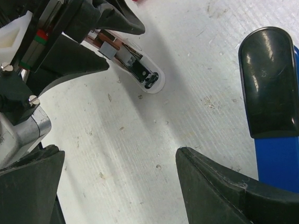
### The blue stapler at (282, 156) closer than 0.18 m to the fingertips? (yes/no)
Yes

